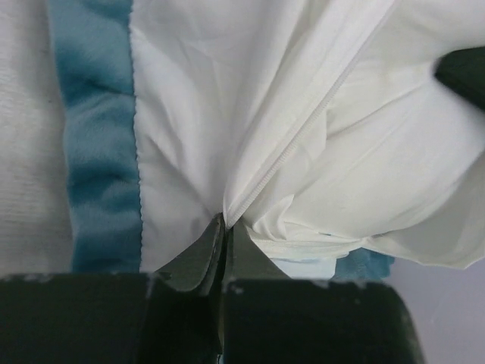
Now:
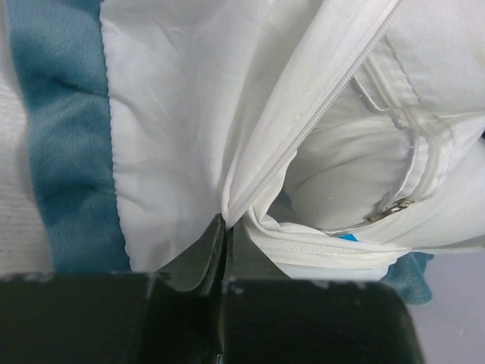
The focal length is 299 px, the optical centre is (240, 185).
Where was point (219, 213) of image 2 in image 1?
moved
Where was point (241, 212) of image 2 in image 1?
moved
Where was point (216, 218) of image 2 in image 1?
on the gripper
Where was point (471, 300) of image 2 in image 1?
[440, 290]
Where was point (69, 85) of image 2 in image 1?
moved
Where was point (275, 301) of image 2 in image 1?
on the gripper
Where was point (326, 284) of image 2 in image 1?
on the gripper
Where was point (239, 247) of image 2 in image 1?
on the gripper
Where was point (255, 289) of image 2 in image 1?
on the gripper
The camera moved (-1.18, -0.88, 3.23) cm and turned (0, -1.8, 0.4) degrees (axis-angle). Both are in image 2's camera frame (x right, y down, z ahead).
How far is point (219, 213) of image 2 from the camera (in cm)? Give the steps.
Same point in image 1: it moved, so can't triangulate
Estimated depth ≈ 13.0 cm
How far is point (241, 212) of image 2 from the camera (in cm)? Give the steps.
Same point in image 1: it moved, so can't triangulate
Estimated depth ≈ 12.2 cm
